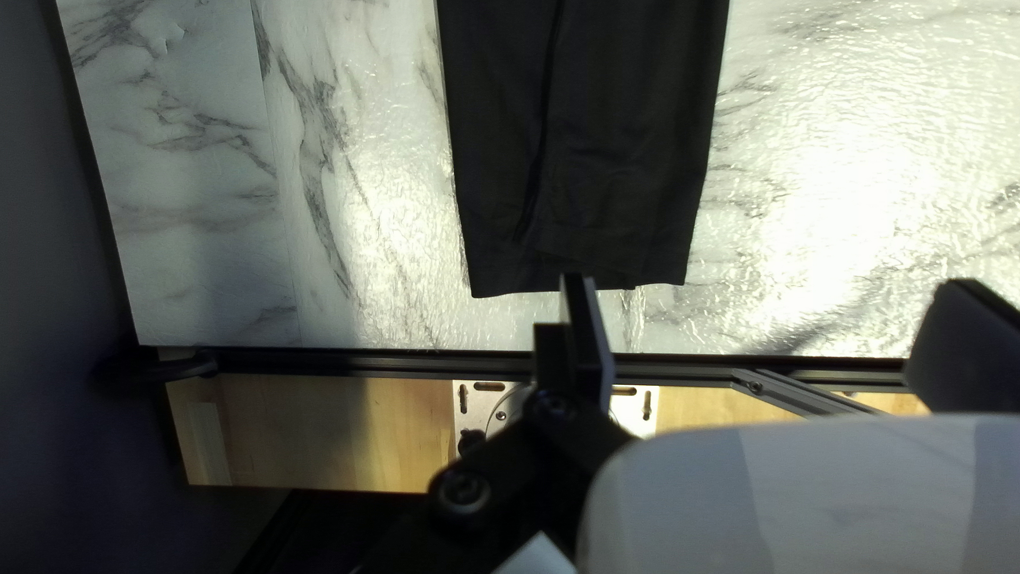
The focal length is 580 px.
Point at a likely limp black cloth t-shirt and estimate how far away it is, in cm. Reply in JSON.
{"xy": [582, 76], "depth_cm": 43.3}
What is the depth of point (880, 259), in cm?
46.5
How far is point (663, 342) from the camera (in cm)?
50.4
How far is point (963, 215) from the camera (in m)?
0.449
